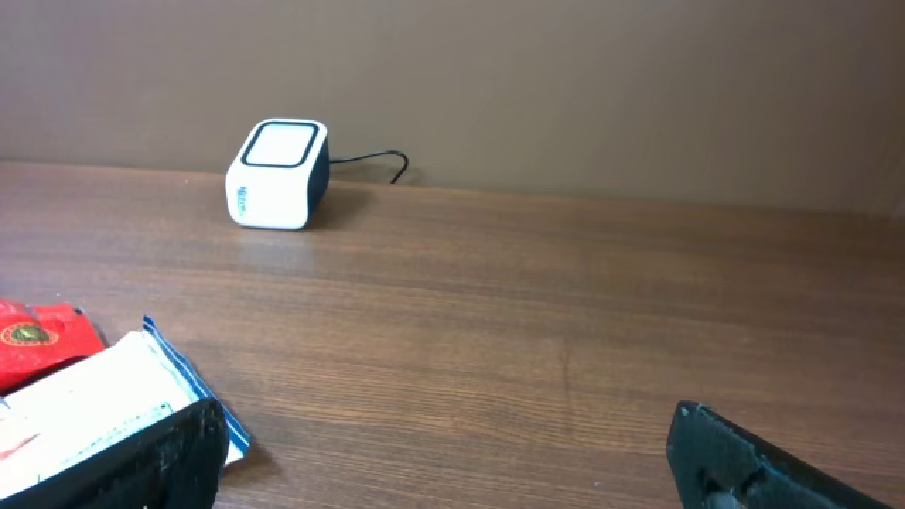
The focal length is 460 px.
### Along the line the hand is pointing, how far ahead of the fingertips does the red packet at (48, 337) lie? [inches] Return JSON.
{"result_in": 7.1}

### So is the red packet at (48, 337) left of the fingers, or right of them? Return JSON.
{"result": "left"}

